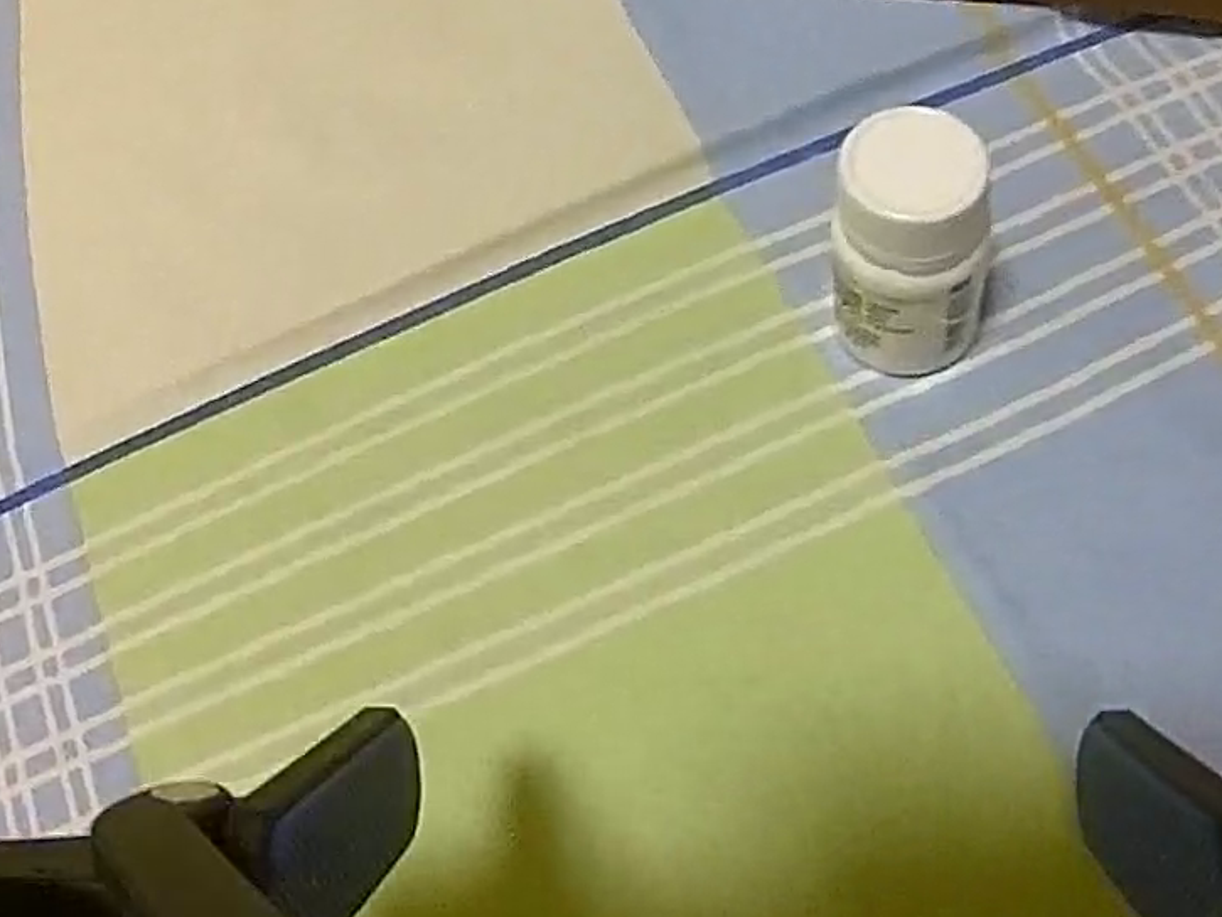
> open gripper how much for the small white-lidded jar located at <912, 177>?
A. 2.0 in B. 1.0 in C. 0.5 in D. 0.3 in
B
